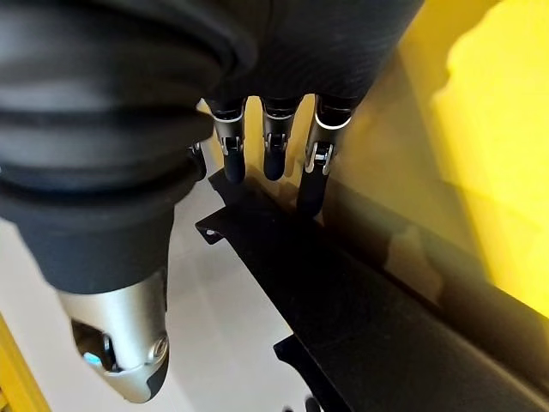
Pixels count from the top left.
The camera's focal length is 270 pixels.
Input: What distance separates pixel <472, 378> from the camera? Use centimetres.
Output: Approximately 9 cm
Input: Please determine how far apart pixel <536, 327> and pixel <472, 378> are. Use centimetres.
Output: Approximately 3 cm
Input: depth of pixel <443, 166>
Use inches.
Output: Approximately 4 in
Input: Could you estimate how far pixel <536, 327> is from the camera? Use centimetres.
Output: Approximately 9 cm
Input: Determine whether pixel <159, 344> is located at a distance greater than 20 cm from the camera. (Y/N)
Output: N
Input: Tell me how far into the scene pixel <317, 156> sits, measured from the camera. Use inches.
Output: Approximately 5 in
